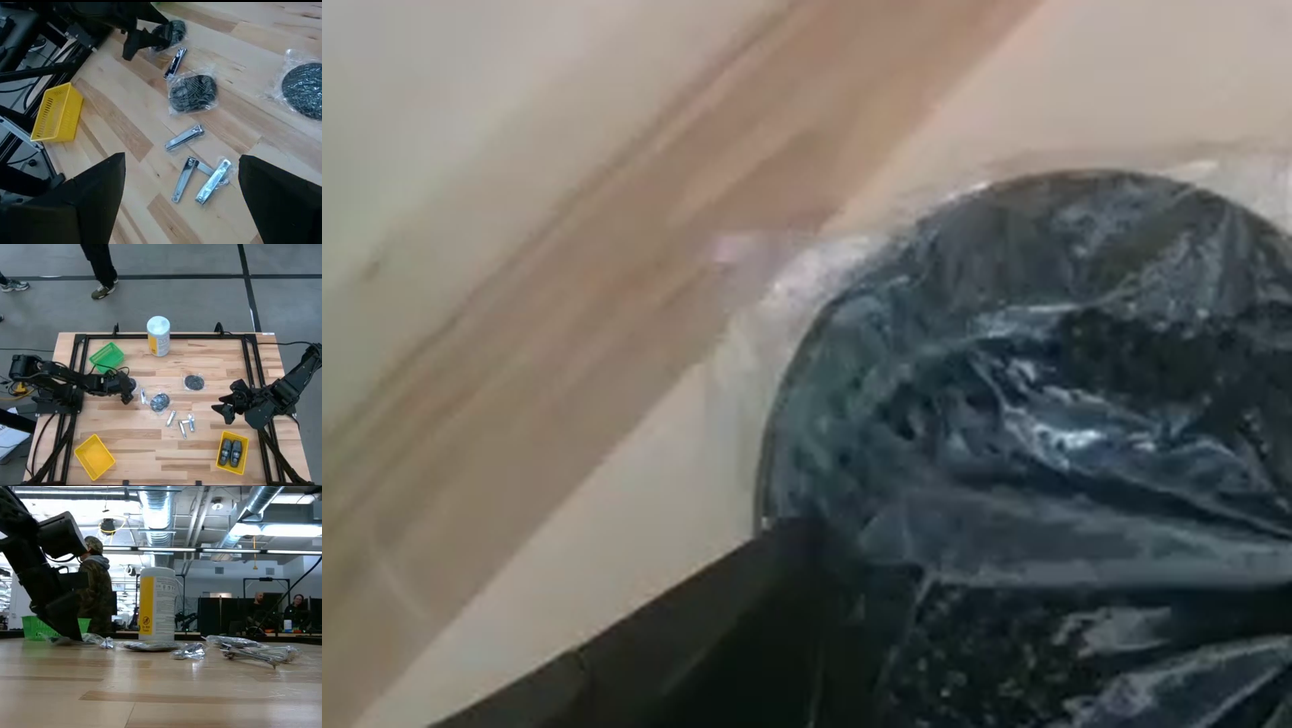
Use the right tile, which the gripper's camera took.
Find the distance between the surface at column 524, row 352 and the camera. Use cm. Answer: ~12.8 cm
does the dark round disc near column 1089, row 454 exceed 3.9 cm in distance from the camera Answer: Yes
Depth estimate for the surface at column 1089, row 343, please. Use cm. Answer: ~9.8 cm
